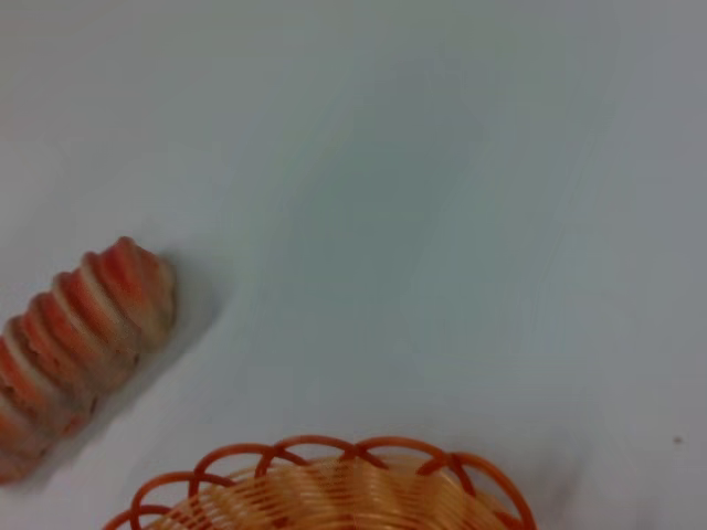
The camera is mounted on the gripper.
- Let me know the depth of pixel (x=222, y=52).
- approximately 41.5 cm
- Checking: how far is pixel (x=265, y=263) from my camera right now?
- approximately 33.3 cm
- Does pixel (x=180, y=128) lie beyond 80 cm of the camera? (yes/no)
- no
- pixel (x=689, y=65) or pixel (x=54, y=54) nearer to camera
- pixel (x=689, y=65)
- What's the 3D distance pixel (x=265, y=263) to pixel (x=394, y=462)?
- approximately 12.1 cm
